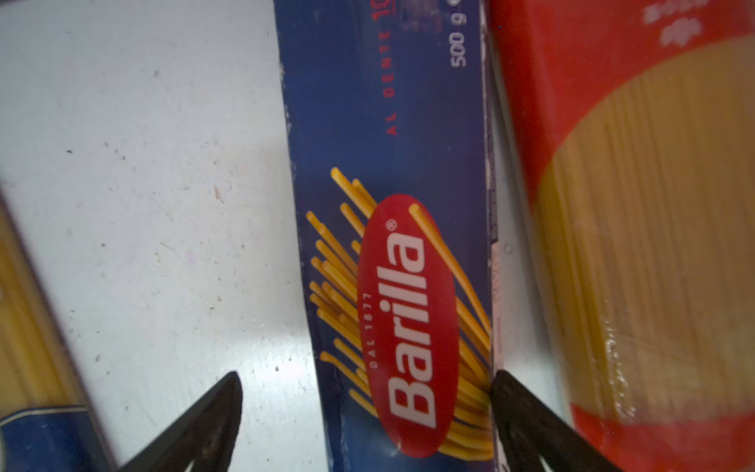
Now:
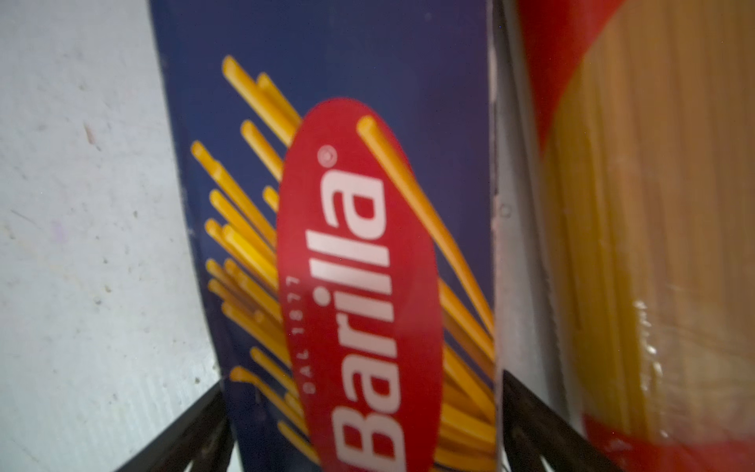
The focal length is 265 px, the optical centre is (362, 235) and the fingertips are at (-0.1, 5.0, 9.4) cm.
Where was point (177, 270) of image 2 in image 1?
[268, 286]
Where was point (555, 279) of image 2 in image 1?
[546, 301]
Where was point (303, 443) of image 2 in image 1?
[367, 403]
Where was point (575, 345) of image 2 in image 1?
[563, 350]
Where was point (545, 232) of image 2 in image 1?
[537, 266]
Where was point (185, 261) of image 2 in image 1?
[274, 280]
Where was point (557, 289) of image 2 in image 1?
[548, 308]
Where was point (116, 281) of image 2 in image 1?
[225, 293]
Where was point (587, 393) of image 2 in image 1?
[572, 388]
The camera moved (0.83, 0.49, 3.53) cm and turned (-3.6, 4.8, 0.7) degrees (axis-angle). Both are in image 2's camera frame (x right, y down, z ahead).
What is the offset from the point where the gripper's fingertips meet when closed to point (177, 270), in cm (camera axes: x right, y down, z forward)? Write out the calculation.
Same point in image 1: (268, 286)
Lens distortion: small
Without the rotation = (268, 286) rotated by (3.6, -4.8, -0.7) degrees = (244, 272)
Shift in x = 244 - 177 = 67 px
Pixels from centre = 244 - 362 = -118 px
Depth = (focal length * move right - pixels from centre * move ahead) / shift = (265 * 0.83 - (-118) * 3.53) / 67 = (219.95 - (-416.54)) / 67 = 636.49 / 67 = 9.5 cm
Right of the camera = (x - centre x) * depth / focal length = (177 - 362) * 9.5 / 265 = -6.6 cm
Down from the camera = (y - centre y) * depth / focal length = (270 - 235) * 9.5 / 265 = 1.3 cm
From the fingertips = (right, down, depth) - fingertips = (-6.6, 1.3, 9.5) - (-0.1, 5.0, 9.4) = (-6.5, -3.7, 0.1) cm
Would the fingertips close on that exact spot? no
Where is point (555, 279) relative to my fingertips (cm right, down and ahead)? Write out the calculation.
Same point in image 1: (546, 301)
Lens distortion: small
Without the rotation = (546, 301) rotated by (3.6, -4.8, -0.7) degrees = (513, 279)
Shift in x = 513 - 555 = -42 px
Pixels from centre = 513 - 362 = 151 px
Depth = (focal length * move right - pixels from centre * move ahead) / shift = (265 * 0.83 - 151 * 3.53) / (-42) = (219.95 - 533.03) / (-42) = -313.08 / (-42) = 7.5 cm
Right of the camera = (x - centre x) * depth / focal length = (555 - 362) * 7.5 / 265 = 5.5 cm
Down from the camera = (y - centre y) * depth / focal length = (279 - 235) * 7.5 / 265 = 1.2 cm
From the fingertips = (right, down, depth) - fingertips = (5.5, 1.2, 7.5) - (-0.1, 5.0, 9.4) = (5.6, -3.8, -1.9) cm
Would the fingertips close on that exact spot? no
